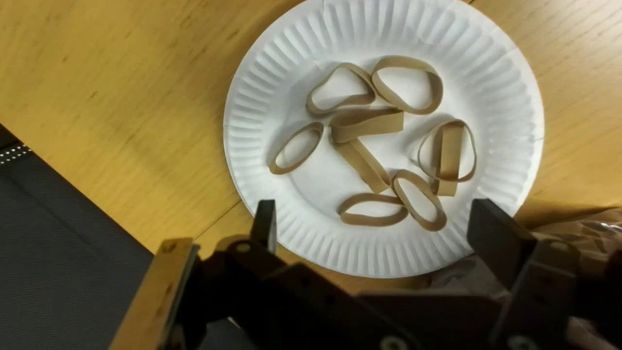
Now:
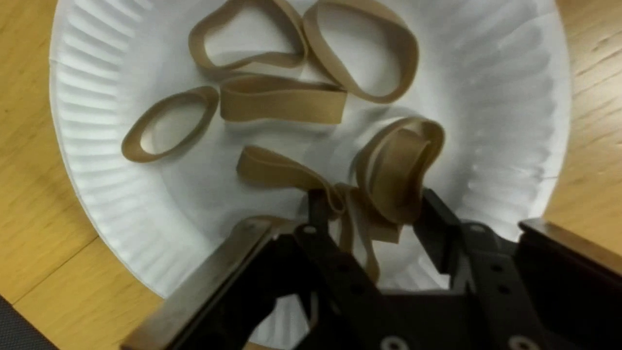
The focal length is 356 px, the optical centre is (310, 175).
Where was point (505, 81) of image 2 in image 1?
[498, 88]
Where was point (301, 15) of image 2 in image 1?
[370, 73]
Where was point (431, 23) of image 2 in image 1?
[447, 63]
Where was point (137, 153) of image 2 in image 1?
[274, 169]
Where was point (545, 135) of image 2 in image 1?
[530, 115]
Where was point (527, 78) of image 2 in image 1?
[511, 84]
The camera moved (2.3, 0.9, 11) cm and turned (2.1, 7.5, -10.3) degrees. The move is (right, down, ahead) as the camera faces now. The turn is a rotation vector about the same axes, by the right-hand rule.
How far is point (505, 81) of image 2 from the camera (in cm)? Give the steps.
Match in image 1: (498, 88)
Lens distortion: small
Without the rotation = (498, 88) rotated by (-2.1, -7.5, 10.3) degrees = (451, 135)
Parallax in x = 451 - 505 = -54 px
Pixels from centre = 451 - 310 = 141 px
Depth = (focal length * move right - pixels from centre * move ahead) / parallax = (356 * 2.3 - 141 * 11) / (-54) = (818.8 - 1551) / (-54) = -732.2 / (-54) = 13.6 cm
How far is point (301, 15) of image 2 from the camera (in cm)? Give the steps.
Match in image 1: (370, 73)
Lens distortion: small
Without the rotation = (370, 73) rotated by (-2.1, -7.5, 10.3) degrees = (338, 96)
Parallax in y = 96 - 15 = 81 px
Pixels from centre = 96 - 175 = -79 px
Depth = (focal length * move down - pixels from centre * move ahead) / parallax = (356 * 0.9 - (-79) * 11) / 81 = (320.4 - (-869)) / 81 = 1189.4 / 81 = 14.7 cm
